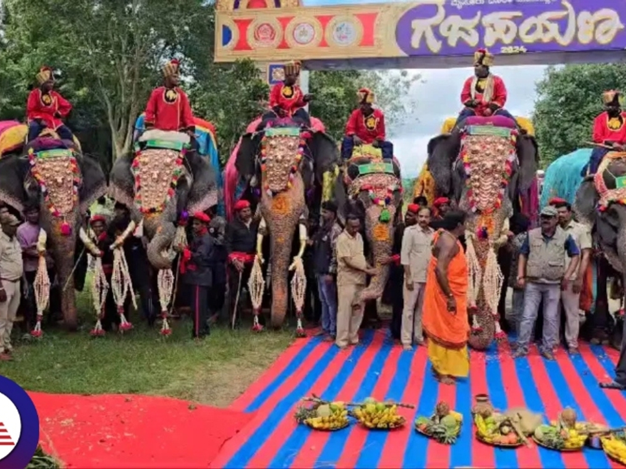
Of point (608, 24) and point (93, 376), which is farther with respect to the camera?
point (608, 24)

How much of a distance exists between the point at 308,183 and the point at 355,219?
1166mm

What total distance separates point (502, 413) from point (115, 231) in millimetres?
4309

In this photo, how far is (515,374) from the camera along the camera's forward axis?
6.06 m

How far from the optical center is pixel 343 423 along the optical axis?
4576 millimetres

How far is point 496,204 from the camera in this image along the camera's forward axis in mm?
6592

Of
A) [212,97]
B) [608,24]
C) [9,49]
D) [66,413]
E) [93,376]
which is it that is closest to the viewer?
[66,413]

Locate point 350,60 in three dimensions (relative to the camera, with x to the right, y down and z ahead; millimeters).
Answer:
(697, -3201, 13248)

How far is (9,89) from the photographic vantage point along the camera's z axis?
20.7 meters

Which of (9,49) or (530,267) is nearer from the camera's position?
(530,267)

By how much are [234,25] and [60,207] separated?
7707mm

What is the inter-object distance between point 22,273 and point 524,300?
181 inches

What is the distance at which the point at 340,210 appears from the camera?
292 inches

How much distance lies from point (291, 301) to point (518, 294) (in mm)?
2435

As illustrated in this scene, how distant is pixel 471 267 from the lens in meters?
6.47

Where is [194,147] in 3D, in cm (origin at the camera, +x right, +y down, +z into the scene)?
(-129, -94, 782)

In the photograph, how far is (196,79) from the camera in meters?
18.2

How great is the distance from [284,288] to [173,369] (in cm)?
164

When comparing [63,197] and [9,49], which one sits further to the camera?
[9,49]

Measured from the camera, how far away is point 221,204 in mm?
9483

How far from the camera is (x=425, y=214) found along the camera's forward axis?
21.8 feet

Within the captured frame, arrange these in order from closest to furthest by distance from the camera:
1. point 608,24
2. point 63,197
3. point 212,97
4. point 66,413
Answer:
point 66,413 → point 63,197 → point 608,24 → point 212,97

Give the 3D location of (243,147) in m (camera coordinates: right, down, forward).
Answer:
(-0.77, -0.96, 7.98)
